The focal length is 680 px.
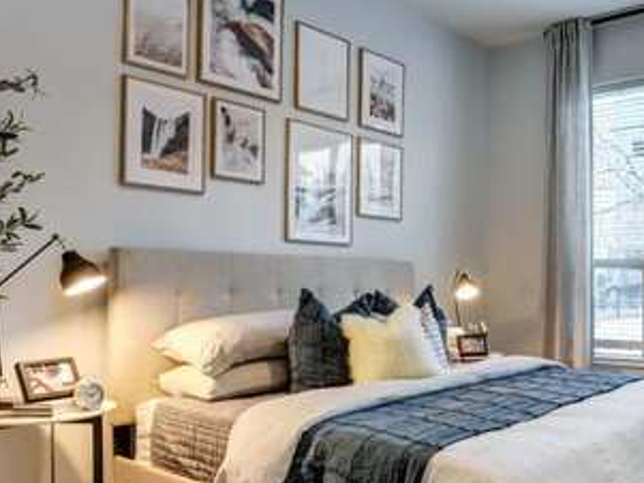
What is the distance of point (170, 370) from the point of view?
320cm

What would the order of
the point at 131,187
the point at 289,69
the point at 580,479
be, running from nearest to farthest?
1. the point at 580,479
2. the point at 131,187
3. the point at 289,69

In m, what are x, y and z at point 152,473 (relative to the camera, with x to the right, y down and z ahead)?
(-0.66, 0.95, 2.91)

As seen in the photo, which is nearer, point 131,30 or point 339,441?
point 339,441

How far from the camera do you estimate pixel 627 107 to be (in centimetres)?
445

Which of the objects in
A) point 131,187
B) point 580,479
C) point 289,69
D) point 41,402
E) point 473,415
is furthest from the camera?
point 289,69

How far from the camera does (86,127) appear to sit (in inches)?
127

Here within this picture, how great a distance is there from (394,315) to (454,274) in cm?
207

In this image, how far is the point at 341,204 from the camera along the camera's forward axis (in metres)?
4.21

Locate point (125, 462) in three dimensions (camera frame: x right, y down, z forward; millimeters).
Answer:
(-806, 952, 3096)

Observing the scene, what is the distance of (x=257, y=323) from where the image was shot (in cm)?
312

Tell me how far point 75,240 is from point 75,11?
98 centimetres

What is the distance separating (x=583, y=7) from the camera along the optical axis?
442cm

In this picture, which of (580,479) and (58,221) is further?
(58,221)

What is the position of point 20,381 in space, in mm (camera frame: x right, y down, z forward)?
(-1093, 534, 2824)

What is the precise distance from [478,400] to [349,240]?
1.91 meters

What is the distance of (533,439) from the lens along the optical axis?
196 cm

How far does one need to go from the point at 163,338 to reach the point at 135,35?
138 centimetres

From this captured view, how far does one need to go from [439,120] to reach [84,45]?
248 centimetres

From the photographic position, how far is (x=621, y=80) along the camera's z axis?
14.6 feet

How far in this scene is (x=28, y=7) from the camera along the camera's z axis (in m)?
3.09

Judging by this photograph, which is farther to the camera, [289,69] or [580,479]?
[289,69]

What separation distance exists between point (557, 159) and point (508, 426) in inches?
117
